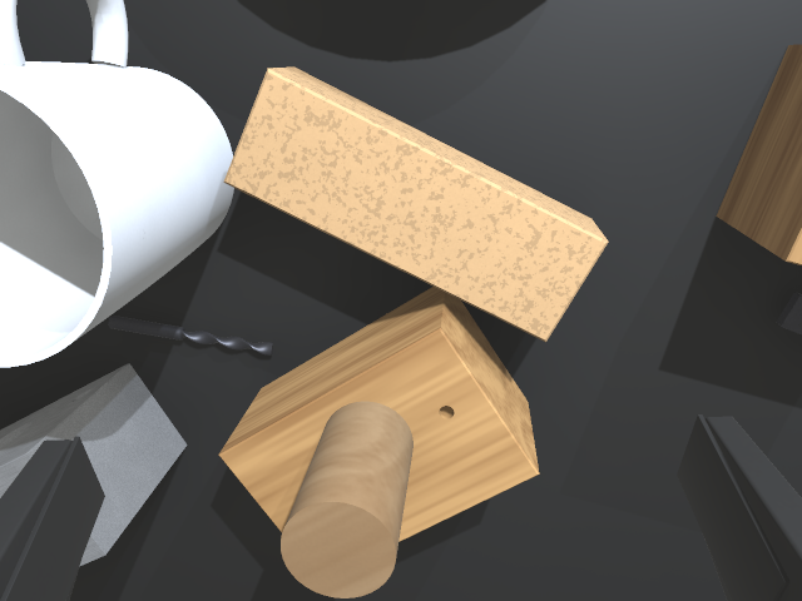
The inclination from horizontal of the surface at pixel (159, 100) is 88 deg.
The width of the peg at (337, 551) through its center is 0.03 meters.
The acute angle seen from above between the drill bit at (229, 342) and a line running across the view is 8 deg.
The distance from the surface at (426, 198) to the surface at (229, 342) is 0.10 meters.
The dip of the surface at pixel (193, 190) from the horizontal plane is 89 deg.
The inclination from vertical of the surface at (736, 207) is 0 deg.
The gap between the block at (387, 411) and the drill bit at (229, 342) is 0.01 meters.
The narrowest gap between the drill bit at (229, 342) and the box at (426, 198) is 0.06 meters.
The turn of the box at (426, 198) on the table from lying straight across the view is 26 deg.
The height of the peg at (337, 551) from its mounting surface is 0.05 meters.
